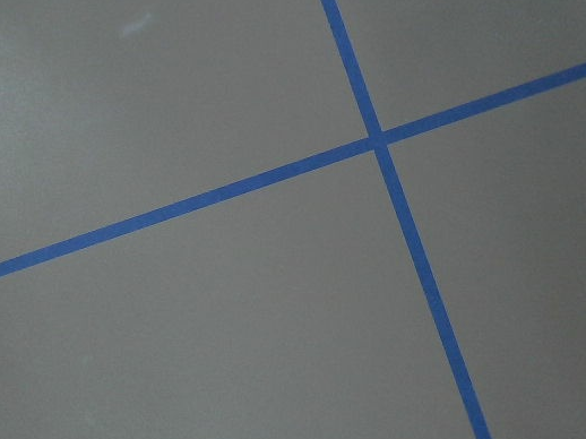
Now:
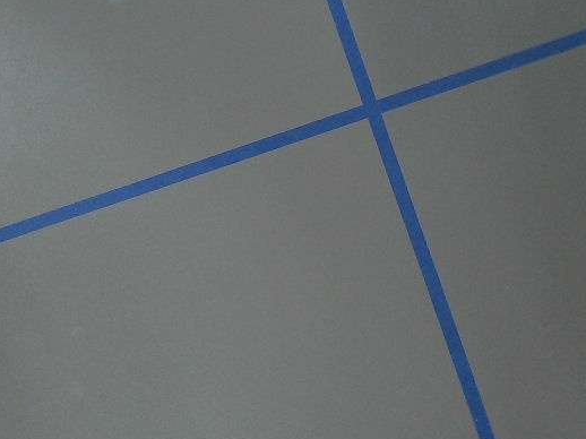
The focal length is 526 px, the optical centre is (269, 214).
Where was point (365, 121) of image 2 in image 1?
[371, 153]
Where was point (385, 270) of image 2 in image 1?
[391, 300]
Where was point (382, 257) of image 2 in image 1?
[389, 287]
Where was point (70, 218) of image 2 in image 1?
[81, 249]
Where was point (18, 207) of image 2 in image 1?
[29, 238]
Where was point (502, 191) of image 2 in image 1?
[507, 222]
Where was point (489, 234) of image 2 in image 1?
[494, 264]
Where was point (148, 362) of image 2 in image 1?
[158, 391]
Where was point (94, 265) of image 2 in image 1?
[104, 295]
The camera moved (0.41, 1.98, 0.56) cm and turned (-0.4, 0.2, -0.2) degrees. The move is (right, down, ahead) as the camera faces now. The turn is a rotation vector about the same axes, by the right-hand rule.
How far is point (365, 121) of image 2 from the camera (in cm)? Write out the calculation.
Same point in image 1: (371, 153)
Lens distortion: small
Without the rotation = (371, 153) rotated by (0.4, -0.2, 0.2) degrees = (369, 150)
Shift in y = 150 - 121 = 29 px
Pixels from centre = 150 - 214 = -64 px
Depth = (focal length * move down - pixels from centre * move ahead) / shift = (526 * 1.98 - (-64) * 0.56) / 29 = (1041.48 - (-35.84)) / 29 = 1077.32 / 29 = 37.1 cm
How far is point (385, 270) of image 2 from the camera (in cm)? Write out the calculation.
Same point in image 1: (391, 300)
Lens distortion: small
Without the rotation = (391, 300) rotated by (0.4, -0.2, 0.2) degrees = (389, 297)
Shift in y = 297 - 270 = 27 px
Pixels from centre = 297 - 214 = 83 px
Depth = (focal length * move down - pixels from centre * move ahead) / shift = (526 * 1.98 - 83 * 0.56) / 27 = (1041.48 - 46.48) / 27 = 995 / 27 = 36.9 cm
